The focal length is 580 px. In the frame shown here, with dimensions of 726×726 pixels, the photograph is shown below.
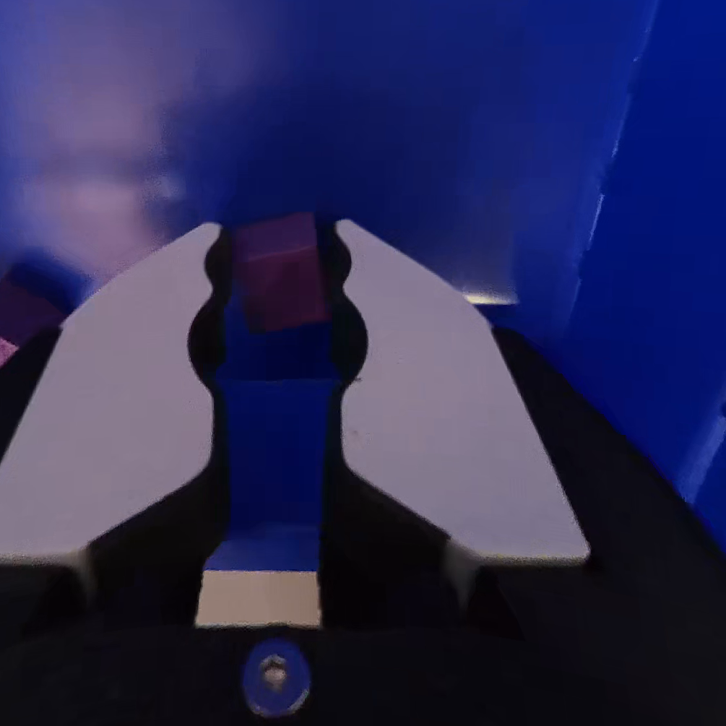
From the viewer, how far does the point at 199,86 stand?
0.117 meters

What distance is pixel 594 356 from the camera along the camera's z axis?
156 millimetres

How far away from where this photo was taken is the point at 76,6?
0.341 feet

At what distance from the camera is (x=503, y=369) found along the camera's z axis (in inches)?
3.56

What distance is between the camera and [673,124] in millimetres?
119

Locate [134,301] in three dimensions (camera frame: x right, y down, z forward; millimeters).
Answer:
(-39, -11, 94)

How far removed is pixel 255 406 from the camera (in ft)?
0.535

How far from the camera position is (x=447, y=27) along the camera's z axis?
116 millimetres

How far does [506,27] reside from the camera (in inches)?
4.62

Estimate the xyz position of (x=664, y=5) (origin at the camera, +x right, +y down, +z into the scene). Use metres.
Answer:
(0.060, -0.073, 0.116)

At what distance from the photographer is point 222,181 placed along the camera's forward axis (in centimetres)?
13.2

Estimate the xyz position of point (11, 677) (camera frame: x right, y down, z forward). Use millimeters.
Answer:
(-30, 26, 50)
